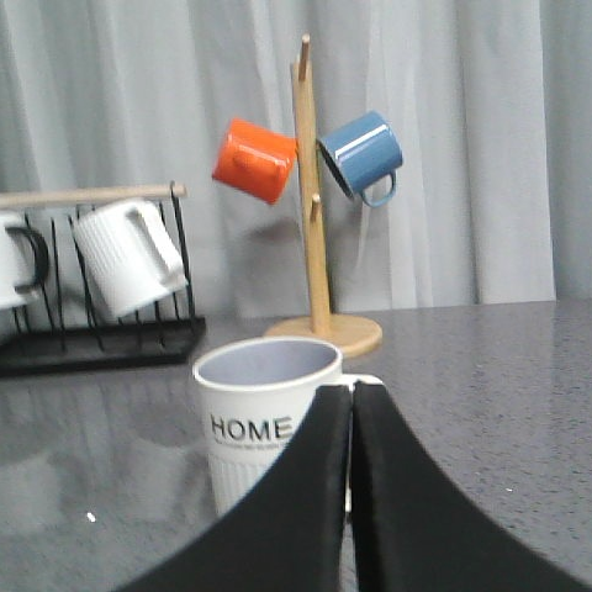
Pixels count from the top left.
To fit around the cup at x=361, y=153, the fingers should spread 7.1 cm.
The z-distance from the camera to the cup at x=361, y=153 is 60.3 cm.
